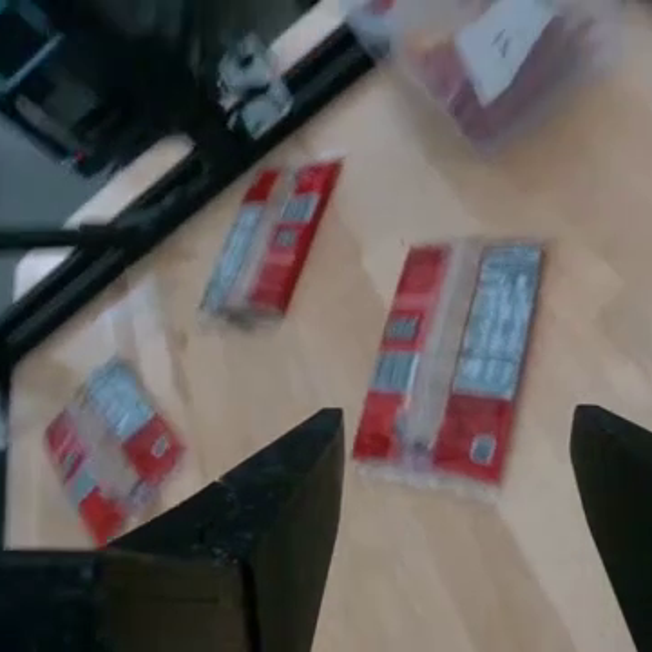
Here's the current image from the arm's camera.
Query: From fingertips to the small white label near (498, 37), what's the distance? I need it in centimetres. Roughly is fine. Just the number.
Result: 34
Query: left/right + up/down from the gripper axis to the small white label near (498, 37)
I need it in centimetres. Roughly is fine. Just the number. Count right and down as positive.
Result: 5, -10
